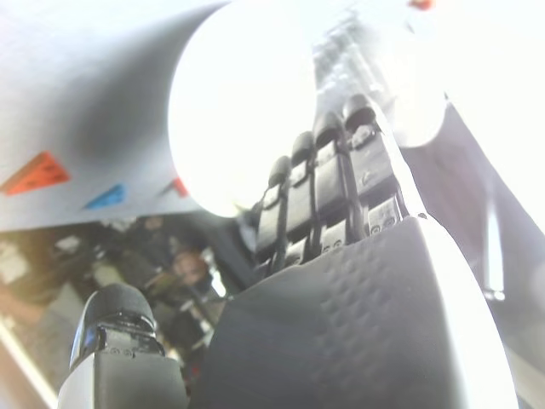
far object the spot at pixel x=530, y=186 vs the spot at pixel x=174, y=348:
The spot at pixel x=174, y=348.
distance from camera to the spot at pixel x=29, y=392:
43.1 centimetres.
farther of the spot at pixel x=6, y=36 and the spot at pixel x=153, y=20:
The spot at pixel x=153, y=20.
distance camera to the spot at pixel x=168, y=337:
212.1 centimetres.
